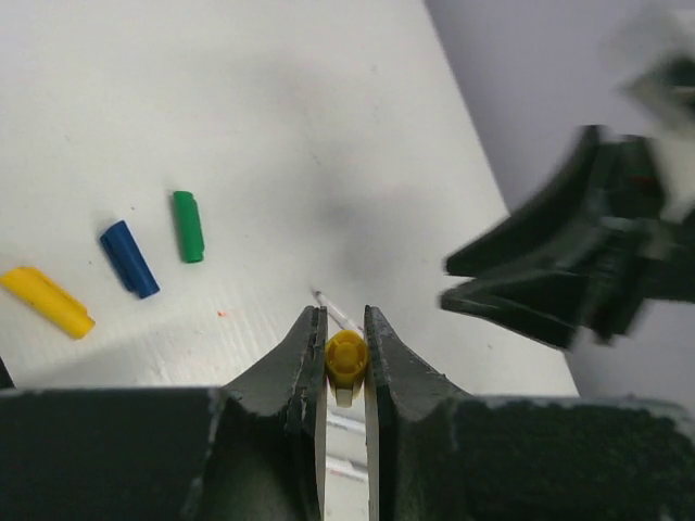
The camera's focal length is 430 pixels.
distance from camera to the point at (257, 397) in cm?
About 7.1 centimeters
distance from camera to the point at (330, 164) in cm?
About 34.9 centimeters
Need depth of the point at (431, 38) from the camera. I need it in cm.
About 52.8 centimeters
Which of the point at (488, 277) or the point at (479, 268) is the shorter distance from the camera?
The point at (488, 277)
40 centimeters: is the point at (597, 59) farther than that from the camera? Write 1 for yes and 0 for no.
1
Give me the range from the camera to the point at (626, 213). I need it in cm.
About 18.1 centimeters
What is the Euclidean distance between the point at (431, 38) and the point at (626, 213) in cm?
About 43.4 centimeters
